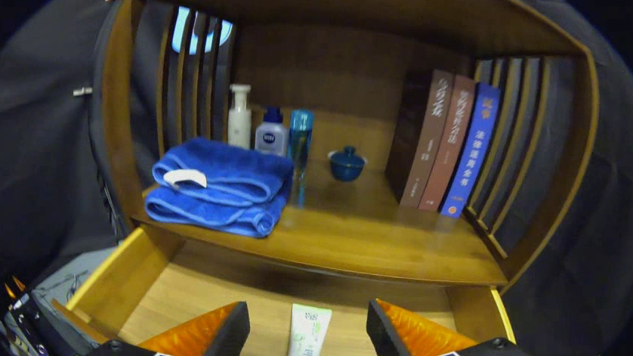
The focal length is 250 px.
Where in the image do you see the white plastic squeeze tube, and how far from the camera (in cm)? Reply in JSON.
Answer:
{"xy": [307, 342], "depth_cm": 24.1}

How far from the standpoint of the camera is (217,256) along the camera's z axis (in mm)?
382

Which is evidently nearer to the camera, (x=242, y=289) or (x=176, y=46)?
(x=242, y=289)

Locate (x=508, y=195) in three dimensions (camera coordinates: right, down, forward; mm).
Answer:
(286, 19, 285)

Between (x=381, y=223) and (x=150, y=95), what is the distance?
1.048 m

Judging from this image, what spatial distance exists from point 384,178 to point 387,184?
0.115 ft

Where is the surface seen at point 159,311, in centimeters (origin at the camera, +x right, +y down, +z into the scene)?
(-22.8, 21.3, 25.0)

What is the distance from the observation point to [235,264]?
37.3 centimetres

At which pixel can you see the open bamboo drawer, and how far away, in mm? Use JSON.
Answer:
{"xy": [184, 292], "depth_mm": 296}

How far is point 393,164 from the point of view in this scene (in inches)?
19.98

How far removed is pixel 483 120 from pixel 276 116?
356 millimetres

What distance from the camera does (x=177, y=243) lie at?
0.373 meters

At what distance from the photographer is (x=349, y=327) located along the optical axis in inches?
11.01

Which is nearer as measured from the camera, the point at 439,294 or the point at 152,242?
the point at 152,242

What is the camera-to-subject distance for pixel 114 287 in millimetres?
206

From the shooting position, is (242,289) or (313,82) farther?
(313,82)

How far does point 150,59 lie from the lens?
73.8cm

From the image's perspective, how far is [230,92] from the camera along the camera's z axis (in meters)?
0.496

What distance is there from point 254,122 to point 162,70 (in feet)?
0.911
